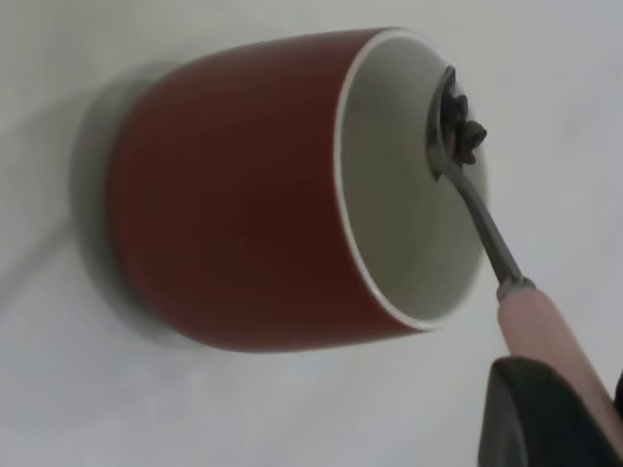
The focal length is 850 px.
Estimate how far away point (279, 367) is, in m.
0.32
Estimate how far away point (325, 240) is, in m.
0.20
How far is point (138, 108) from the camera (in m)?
0.26
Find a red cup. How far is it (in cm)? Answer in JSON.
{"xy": [282, 219], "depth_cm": 20.6}
